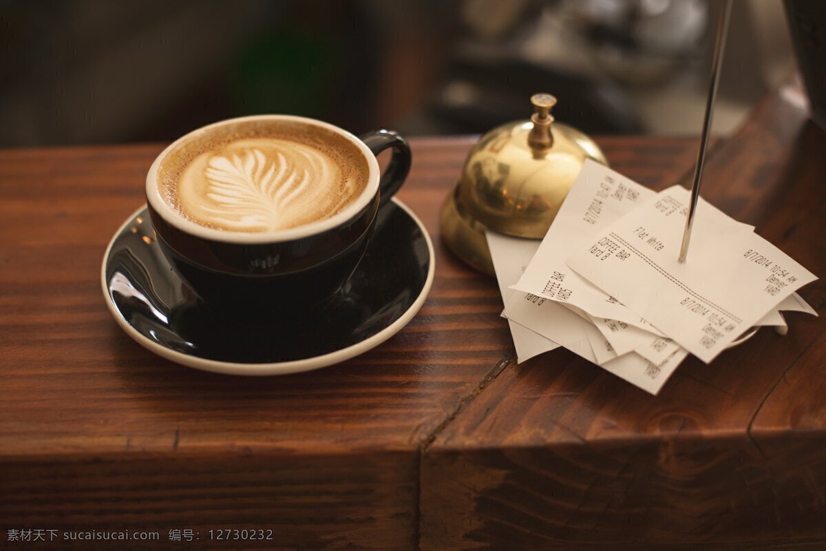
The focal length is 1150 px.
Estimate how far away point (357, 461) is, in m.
0.478
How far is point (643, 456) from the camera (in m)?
0.479
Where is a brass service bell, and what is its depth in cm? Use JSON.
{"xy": [515, 182], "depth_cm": 54.5}
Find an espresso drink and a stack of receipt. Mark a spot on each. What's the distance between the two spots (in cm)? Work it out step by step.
Espresso drink: pixel (263, 176), depth ≈ 52.5 cm
Stack of receipt: pixel (641, 279), depth ≈ 50.6 cm
Offset across the image ≈ 17.5 cm
Depth offset = 52.5 − 50.6 = 1.9 cm
Distance = √(offset across the image² + depth offset²) = √(17.5² + 1.9²) = 17.6 cm
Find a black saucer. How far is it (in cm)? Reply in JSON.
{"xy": [264, 340], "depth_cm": 50.2}
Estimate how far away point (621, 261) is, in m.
0.512
